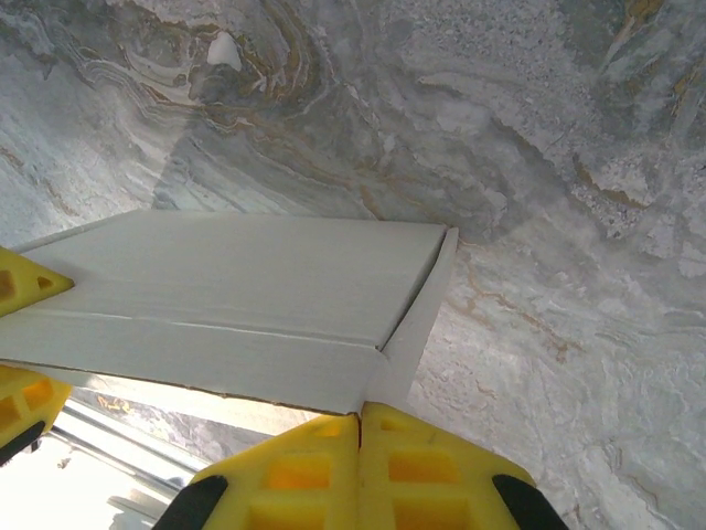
Which has the larger distance to the camera, the spot at pixel (653,31) or the spot at pixel (261,301)?
the spot at pixel (653,31)
Can you tell if the spot at pixel (139,189) is closer to the camera than the broad panel at (242,276)?
nope
Which has the larger depth value, the spot at pixel (306,241) or the spot at pixel (139,17)?
the spot at pixel (139,17)
Roughly how far is the spot at pixel (139,17) from the broad panel at (242,276) in the actual scene?
about 0.184 m
How far off is the spot at pixel (142,51) from whoever took this picture?
about 0.249 m
